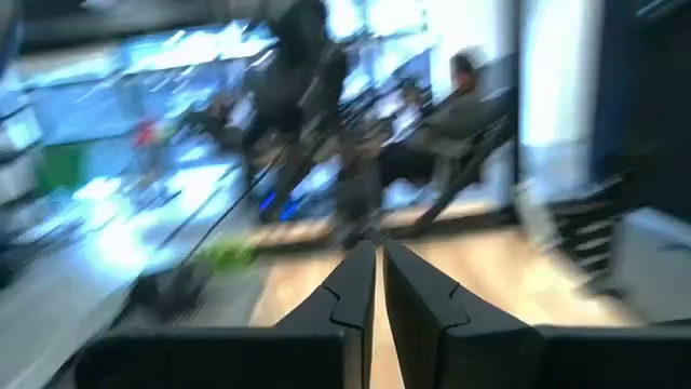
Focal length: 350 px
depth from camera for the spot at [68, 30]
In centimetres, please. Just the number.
349.3
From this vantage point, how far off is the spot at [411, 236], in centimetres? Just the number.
78.4
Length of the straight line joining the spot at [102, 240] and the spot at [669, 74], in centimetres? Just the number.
436.1
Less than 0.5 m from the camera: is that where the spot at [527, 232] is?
Nope.
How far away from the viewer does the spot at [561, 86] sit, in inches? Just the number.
113.7
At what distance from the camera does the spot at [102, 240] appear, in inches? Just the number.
127.4
